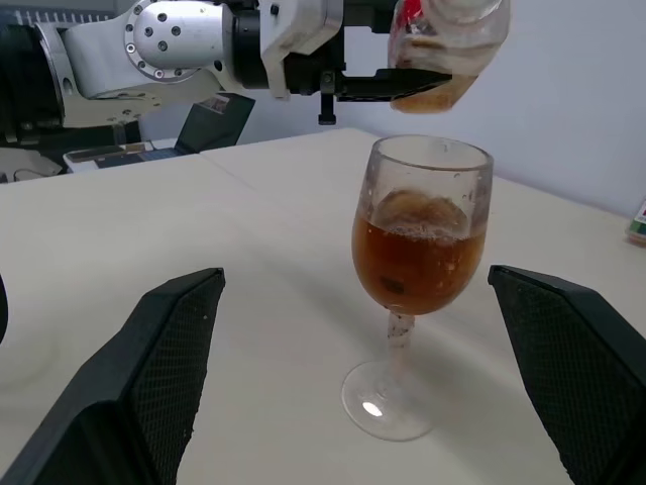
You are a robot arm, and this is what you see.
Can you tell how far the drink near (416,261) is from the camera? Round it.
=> about 21 centimeters
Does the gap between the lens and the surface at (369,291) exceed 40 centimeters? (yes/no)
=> no
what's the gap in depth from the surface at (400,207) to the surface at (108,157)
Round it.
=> about 92 centimeters
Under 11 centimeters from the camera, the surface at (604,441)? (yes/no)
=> yes
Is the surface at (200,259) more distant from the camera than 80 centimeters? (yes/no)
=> no
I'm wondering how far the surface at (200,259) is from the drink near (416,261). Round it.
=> about 29 centimeters
